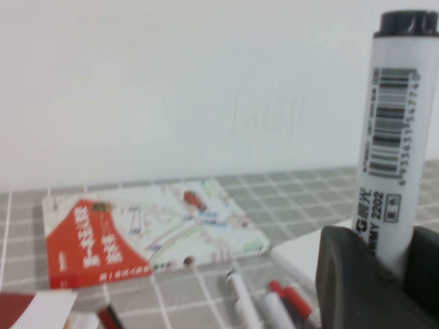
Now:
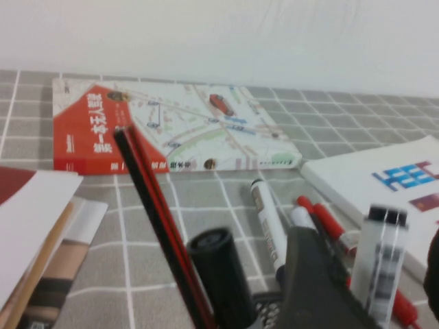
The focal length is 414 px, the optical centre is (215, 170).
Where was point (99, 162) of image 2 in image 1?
[89, 274]
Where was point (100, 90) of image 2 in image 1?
[85, 203]
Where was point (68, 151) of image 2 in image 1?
[61, 269]
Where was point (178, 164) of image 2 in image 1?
[160, 266]
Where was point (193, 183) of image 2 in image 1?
[175, 281]
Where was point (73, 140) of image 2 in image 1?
[65, 257]
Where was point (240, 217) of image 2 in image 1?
[219, 309]
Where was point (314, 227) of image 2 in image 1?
[285, 311]
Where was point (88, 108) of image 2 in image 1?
[76, 223]
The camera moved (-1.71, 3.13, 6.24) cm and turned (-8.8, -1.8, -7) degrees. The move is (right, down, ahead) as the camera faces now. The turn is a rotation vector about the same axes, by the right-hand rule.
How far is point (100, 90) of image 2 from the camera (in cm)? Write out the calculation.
Match in image 1: (85, 203)
Lens distortion: small
Without the rotation = (85, 203) rotated by (8.8, 1.8, 7) degrees = (100, 124)
Shift in y = 124 - 90 = 34 px
Pixels from centre = 124 - 170 = -46 px
Depth = (focal length * move down - pixels from centre * move ahead) / shift = (414 * 3.13 - (-46) * 6.24) / 34 = (1295.82 - (-287.04)) / 34 = 1582.86 / 34 = 46.6 cm
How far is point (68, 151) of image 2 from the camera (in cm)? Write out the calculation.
Match in image 1: (61, 269)
Lens distortion: small
Without the rotation = (61, 269) rotated by (8.8, 1.8, 7) degrees = (72, 185)
Shift in y = 185 - 151 = 34 px
Pixels from centre = 185 - 170 = 15 px
Depth = (focal length * move down - pixels from centre * move ahead) / shift = (414 * 3.13 - 15 * 6.24) / 34 = (1295.82 - 93.6) / 34 = 1202.22 / 34 = 35.4 cm
